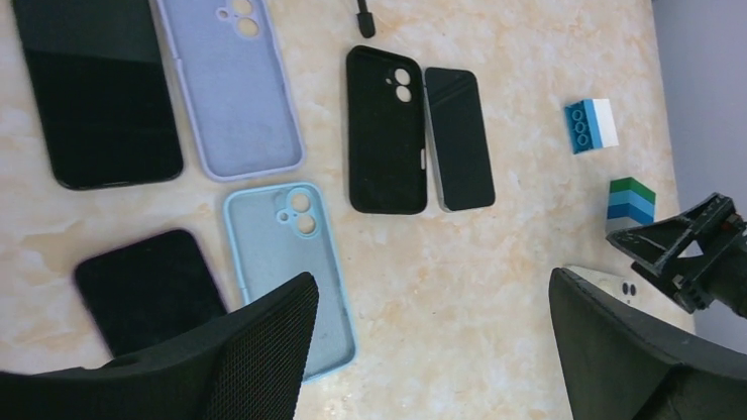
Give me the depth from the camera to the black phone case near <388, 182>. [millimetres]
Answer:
~396 millimetres
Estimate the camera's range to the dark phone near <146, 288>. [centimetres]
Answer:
~27.7 centimetres
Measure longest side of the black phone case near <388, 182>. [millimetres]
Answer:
~152 millimetres
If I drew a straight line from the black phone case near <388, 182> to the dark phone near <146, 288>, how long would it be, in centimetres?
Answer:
~20.2 centimetres
